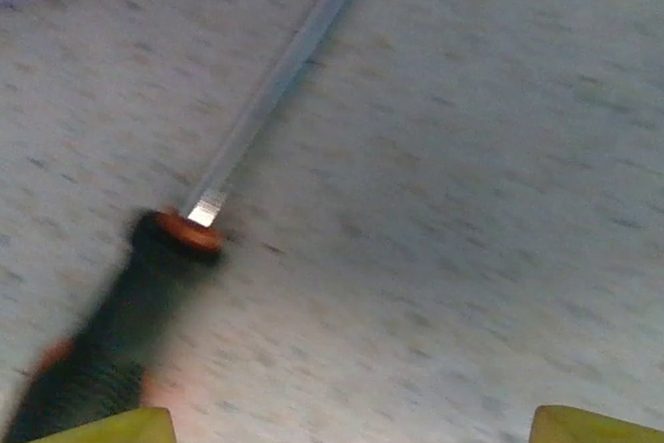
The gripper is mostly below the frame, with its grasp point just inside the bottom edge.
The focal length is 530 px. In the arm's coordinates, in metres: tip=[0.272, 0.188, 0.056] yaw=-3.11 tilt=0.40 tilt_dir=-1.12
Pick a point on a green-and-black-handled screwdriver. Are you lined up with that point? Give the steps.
Green-and-black-handled screwdriver: pixel (90, 379)
Where the gripper would land: (380, 357)
Offset right in the picture ≈ -0.066 m
Offset up in the picture ≈ -0.001 m
Picture right, in the arm's axes = (cos(yaw), sin(yaw)) = (cos(-3.11), sin(-3.11)) = (-1.000, -0.032)
Picture up, in the arm's axes = (-sin(yaw), cos(yaw)) = (0.032, -1.000)
Move = offset right × picture right + offset up × picture up = -0.066 × (-1.000, -0.032) + (-0.001) × (0.032, -1.000) = (0.066, 0.003) m
New position = tip + move = (0.272, 0.188) + (0.066, 0.003) = (0.338, 0.191) m
Length of the move = √(0.066² + 0.003²) = 0.066 m
Lined up (within 0.02 m)? 0.066 ≥ 0.02, so no
